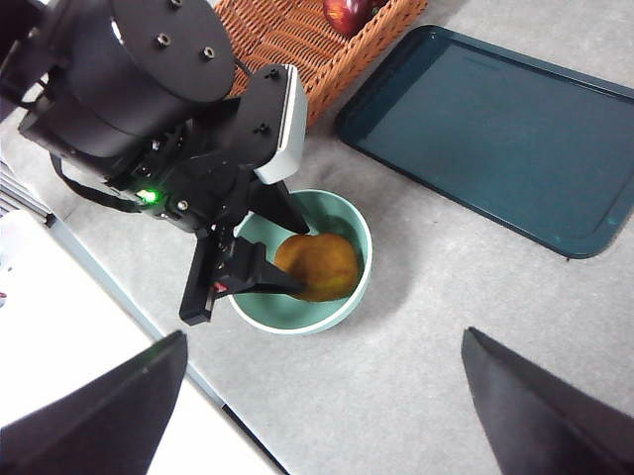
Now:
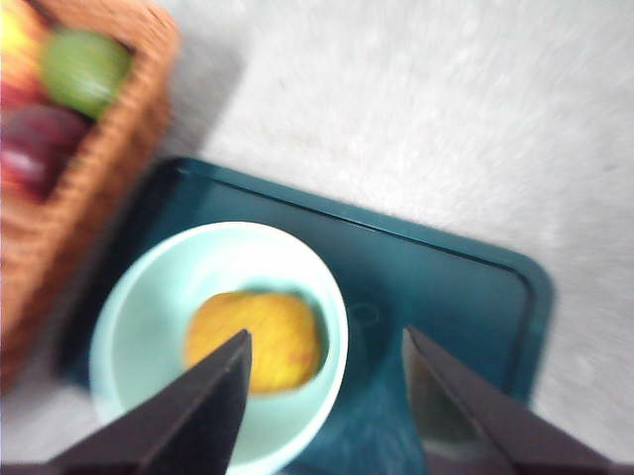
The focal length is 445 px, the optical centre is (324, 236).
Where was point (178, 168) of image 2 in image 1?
[429, 31]
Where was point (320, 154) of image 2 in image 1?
[527, 33]
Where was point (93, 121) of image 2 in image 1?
out of view
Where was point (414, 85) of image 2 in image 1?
out of view
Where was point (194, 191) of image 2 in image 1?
[435, 46]
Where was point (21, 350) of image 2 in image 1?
[321, 109]
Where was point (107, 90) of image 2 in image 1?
out of view
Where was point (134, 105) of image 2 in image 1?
out of view
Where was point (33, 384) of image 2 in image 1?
[317, 135]
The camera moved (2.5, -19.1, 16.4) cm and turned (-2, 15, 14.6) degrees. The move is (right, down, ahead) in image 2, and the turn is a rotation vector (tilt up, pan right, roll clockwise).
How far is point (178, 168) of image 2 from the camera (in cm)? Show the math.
Match in image 1: (429, 31)
Lens distortion: small
Without the rotation = (429, 31) rotated by (2, -15, -14.6) degrees = (256, 9)
Shift in y = 9 - 168 = -159 px
Pixels from centre = 9 - 236 = -227 px
Depth = (focal length * move down - pixels from centre * move ahead) / shift = (445 * (-19.1) - (-227) * 16.4) / (-159) = (-8499.5 - (-3722.8)) / (-159) = -4776.7 / (-159) = 30.0 cm
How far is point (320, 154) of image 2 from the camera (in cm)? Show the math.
Match in image 1: (527, 33)
Lens distortion: small
Without the rotation = (527, 33) rotated by (2, -15, -14.6) degrees = (347, -1)
Shift in y = -1 - 154 = -155 px
Pixels from centre = -1 - 236 = -237 px
Depth = (focal length * move down - pixels from centre * move ahead) / shift = (445 * (-19.1) - (-237) * 16.4) / (-155) = (-8499.5 - (-3886.8)) / (-155) = -4612.7 / (-155) = 29.8 cm
